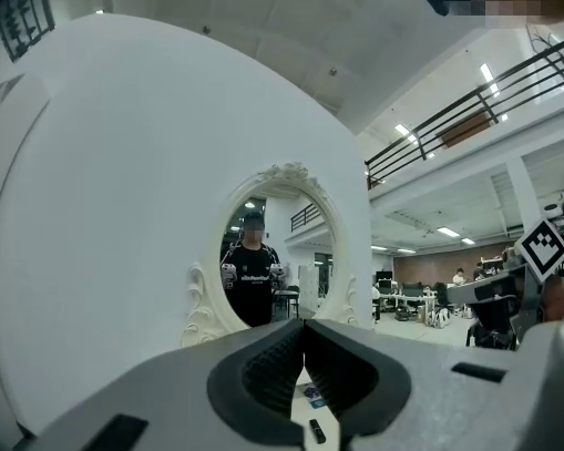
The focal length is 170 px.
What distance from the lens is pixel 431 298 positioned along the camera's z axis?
11.158ft

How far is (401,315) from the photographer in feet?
12.89

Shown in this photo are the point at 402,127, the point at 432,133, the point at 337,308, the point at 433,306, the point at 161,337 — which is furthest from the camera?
the point at 402,127

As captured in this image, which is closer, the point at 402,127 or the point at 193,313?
the point at 193,313

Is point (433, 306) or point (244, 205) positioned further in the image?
point (433, 306)

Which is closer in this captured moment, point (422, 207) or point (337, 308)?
point (337, 308)

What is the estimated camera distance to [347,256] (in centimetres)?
66.1

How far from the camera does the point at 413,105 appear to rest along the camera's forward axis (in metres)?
3.26

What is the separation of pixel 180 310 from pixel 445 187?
3.18m

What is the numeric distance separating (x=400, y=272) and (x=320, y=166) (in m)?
6.17

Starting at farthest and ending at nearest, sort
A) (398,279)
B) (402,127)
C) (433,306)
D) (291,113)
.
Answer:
(398,279)
(402,127)
(433,306)
(291,113)

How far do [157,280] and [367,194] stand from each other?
1019 millimetres

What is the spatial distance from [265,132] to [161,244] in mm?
588

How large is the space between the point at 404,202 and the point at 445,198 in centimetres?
79.0

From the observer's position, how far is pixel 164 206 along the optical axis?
49.4cm

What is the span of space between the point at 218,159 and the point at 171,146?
188 millimetres

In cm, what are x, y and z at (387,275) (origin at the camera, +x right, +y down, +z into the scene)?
(355.6, 166.7, 484.7)

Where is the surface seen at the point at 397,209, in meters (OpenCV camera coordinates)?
(2.242, -0.340, 2.835)

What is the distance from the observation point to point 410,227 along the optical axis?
137.35 inches

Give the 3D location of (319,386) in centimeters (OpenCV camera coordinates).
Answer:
(2.1, 10.1, 7.7)

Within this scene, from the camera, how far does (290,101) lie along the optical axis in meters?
0.82

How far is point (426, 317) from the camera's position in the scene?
3184mm

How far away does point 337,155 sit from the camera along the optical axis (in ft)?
2.73
